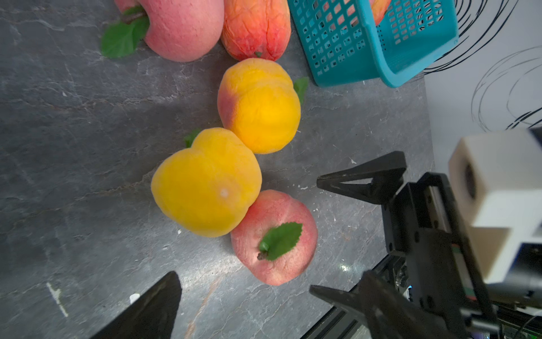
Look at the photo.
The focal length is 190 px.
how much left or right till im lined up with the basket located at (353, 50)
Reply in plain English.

Something like 9.1 cm to the right.

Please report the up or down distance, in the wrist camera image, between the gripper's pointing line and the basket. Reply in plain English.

Shift 10.5 cm up to line up.

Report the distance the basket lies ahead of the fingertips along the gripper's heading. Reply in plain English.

Something like 17.8 cm.

